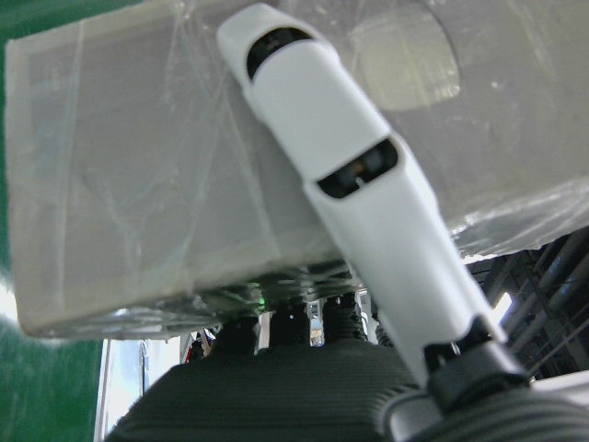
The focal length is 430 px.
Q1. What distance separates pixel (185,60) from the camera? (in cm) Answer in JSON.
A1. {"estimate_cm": 11.0}

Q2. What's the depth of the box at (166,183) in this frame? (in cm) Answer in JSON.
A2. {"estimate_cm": 10.1}

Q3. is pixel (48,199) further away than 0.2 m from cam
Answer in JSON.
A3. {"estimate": false}

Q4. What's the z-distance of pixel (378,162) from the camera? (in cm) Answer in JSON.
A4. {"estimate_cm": 7.8}

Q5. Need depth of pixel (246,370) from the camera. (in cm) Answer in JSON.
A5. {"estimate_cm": 9.6}

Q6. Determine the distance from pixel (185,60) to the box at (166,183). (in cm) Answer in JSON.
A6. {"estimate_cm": 3.4}

